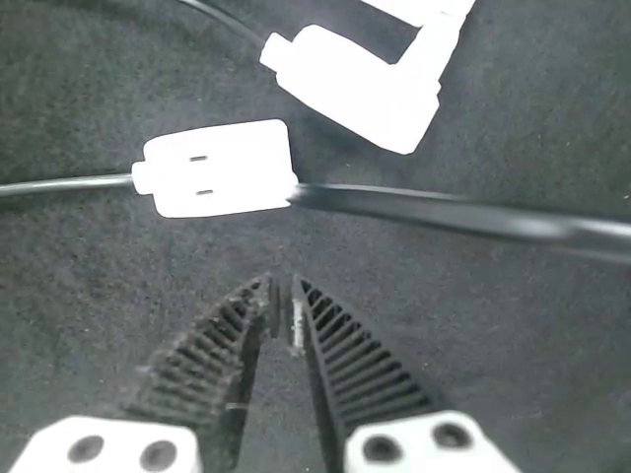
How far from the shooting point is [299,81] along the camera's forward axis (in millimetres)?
150

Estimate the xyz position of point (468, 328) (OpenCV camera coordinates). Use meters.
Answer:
(0.068, 0.042, 0.193)

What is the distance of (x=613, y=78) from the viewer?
0.529 feet

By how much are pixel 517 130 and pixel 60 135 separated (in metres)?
0.168

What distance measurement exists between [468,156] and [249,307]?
10.4cm

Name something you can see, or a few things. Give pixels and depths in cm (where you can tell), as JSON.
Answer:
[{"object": "white slotted connector", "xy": [217, 169], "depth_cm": 15.1}, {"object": "thicker black cable", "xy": [464, 216]}, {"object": "thin cord", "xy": [59, 184]}]

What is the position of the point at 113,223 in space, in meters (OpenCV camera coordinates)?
(-0.077, -0.003, 0.176)

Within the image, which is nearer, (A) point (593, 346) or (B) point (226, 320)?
(B) point (226, 320)

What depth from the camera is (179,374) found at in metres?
0.091

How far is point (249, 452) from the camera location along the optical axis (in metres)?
0.214

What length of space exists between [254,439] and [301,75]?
0.165 metres

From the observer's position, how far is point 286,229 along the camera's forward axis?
0.178m

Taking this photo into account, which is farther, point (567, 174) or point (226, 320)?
point (567, 174)

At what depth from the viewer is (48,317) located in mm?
189

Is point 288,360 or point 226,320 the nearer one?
point 226,320

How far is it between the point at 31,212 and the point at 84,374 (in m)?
0.075

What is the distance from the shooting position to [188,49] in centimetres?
15.6

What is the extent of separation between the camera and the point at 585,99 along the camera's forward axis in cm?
16.3
